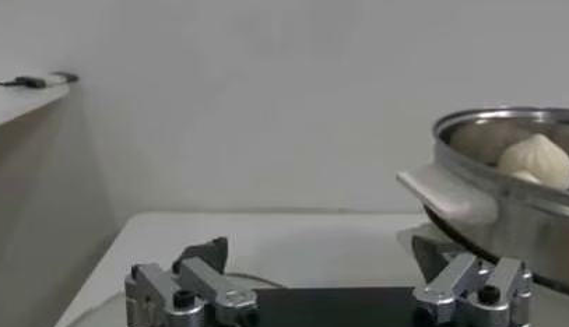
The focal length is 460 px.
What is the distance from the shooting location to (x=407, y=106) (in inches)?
27.81

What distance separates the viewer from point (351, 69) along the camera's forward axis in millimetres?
687

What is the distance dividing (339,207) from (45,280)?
524 millimetres

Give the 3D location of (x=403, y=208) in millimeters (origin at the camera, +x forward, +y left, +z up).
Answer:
(767, -199, -75)

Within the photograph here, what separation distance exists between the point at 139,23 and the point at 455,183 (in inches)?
20.12

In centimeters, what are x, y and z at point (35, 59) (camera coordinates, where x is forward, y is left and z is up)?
(68.6, 37.2, 15.6)

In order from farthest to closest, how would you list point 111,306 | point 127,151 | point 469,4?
point 127,151
point 469,4
point 111,306

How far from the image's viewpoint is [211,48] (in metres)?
0.68

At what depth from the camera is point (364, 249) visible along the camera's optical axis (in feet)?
2.16

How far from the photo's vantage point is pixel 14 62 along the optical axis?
27.09 inches

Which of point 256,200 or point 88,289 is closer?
point 88,289

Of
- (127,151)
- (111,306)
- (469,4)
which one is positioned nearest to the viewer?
(111,306)

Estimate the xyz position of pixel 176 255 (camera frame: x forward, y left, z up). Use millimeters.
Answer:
(635, 145, -123)

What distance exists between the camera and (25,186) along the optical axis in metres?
0.76

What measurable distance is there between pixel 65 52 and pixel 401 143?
1.749 ft

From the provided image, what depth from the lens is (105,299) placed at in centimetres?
53.7

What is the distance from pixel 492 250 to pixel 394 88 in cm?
39.8

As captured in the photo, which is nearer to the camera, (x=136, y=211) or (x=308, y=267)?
(x=308, y=267)

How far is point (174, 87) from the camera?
0.70m

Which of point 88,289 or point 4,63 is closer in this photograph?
point 88,289

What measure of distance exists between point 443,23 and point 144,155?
0.50 metres

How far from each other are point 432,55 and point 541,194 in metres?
0.42

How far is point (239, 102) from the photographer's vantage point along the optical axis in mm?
706
